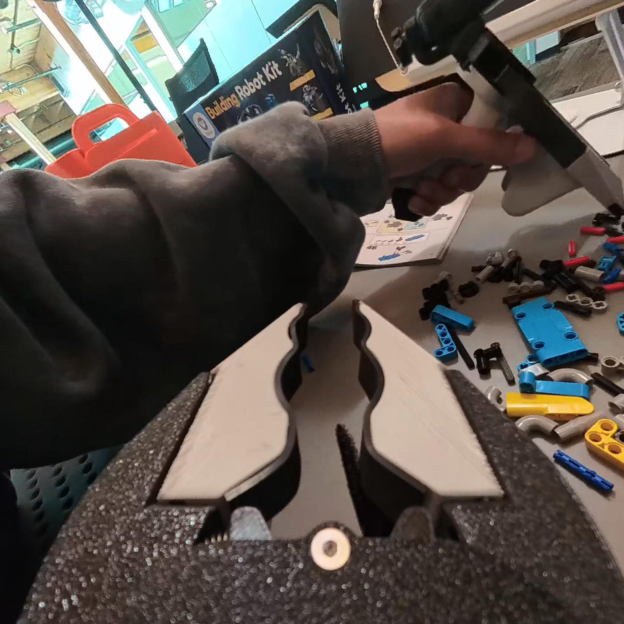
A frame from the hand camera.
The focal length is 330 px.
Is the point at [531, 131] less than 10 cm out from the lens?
No.
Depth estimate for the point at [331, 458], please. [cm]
Depth: 21.1 cm.
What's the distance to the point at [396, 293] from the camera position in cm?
31.3 cm, roughly.
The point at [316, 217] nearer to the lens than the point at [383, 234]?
Yes.
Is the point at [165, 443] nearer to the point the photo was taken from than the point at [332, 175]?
Yes.
